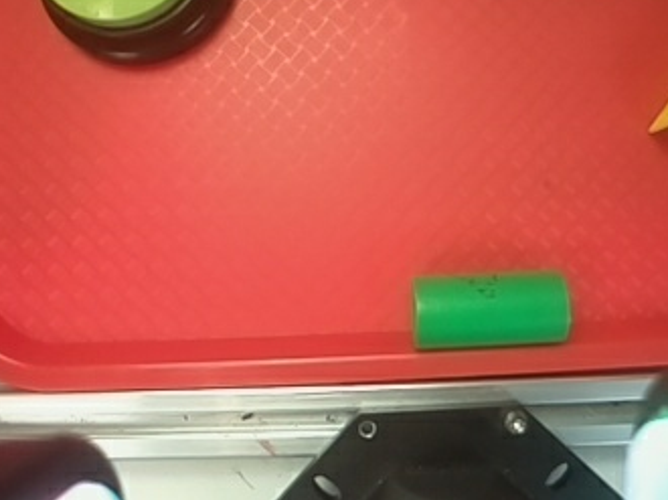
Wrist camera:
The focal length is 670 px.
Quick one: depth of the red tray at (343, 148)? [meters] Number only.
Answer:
0.289
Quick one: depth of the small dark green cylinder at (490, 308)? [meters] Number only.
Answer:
0.259
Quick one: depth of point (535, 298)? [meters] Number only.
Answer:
0.261
